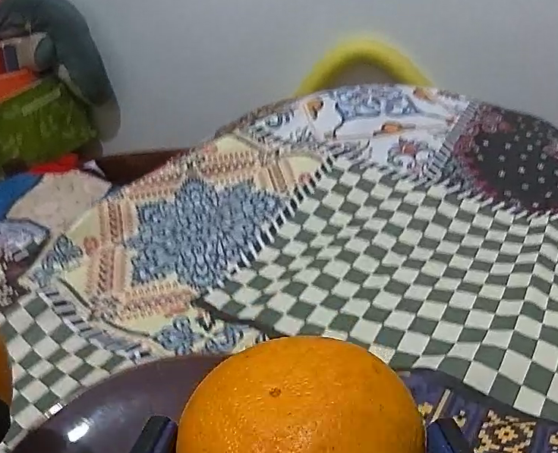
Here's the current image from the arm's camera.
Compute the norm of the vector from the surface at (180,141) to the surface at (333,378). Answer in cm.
Straight line: 157.7 centimetres.

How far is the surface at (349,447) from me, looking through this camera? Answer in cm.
Around 9.1 centimetres.

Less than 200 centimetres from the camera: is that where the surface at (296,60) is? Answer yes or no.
yes

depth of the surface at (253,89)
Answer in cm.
140.9 centimetres from the camera.

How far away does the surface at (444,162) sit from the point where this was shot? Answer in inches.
The surface at (444,162) sits about 15.7 inches away.

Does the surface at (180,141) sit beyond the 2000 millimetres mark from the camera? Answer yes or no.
no

